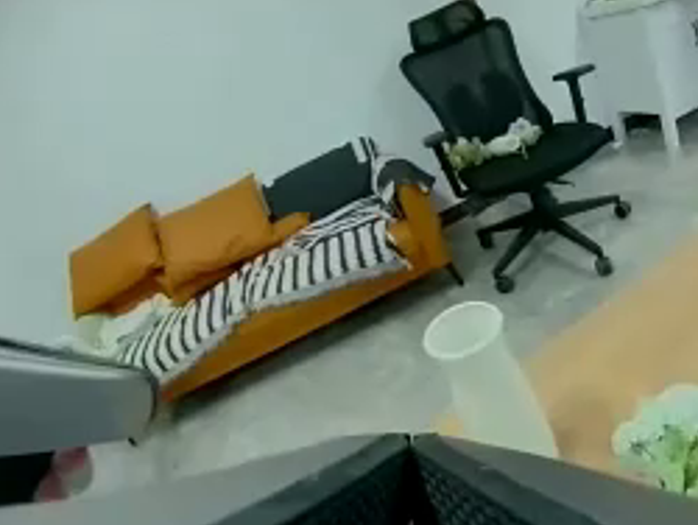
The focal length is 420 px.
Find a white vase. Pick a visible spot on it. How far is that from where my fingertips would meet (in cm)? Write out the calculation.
Where the fingertips would meet: at (385, 426), depth ≈ 10.7 cm
White vase: at (489, 392), depth ≈ 39.2 cm
Forward = object depth − fingertip depth = 39.2 − 10.7 = 28.5 cm
Right of the fingertips ≈ 8.3 cm
Down from the fingertips ≈ 10.7 cm
Distance = √(forward² + right² + down²) = √(28.5² + 8.3² + 10.7²) = 31.6 cm
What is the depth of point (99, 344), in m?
1.567
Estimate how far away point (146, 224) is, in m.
1.788
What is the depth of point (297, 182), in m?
1.978
